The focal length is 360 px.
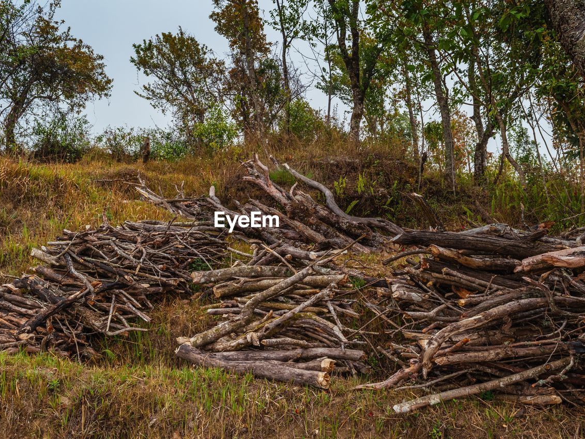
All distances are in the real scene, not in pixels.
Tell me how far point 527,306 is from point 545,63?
574cm

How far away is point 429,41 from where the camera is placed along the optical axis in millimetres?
8962

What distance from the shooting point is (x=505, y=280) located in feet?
12.2

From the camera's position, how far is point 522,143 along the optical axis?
1792 centimetres

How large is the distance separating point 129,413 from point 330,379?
181 cm

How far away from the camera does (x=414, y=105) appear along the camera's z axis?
10.6 m

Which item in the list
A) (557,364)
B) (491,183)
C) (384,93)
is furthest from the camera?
(384,93)

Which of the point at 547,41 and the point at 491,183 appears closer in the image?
the point at 547,41

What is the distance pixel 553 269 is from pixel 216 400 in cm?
328

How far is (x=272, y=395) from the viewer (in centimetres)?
330

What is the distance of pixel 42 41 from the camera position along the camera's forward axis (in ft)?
55.7

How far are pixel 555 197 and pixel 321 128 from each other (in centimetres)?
745

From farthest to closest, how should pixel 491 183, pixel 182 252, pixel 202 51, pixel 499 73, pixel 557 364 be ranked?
pixel 202 51
pixel 491 183
pixel 499 73
pixel 182 252
pixel 557 364

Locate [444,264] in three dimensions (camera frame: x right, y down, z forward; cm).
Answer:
(168, 50, 400)

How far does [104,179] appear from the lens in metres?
9.93

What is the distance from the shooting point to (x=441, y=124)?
1051 cm

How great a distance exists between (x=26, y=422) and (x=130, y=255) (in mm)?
2576

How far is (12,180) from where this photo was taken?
27.5ft

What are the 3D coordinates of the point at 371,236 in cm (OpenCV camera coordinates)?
(155, 33, 715)

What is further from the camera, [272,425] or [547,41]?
[547,41]

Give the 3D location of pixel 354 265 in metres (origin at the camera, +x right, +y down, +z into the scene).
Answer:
(0.98, 0.73, 5.70)

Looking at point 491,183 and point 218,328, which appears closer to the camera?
point 218,328

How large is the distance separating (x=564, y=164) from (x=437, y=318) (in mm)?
5976
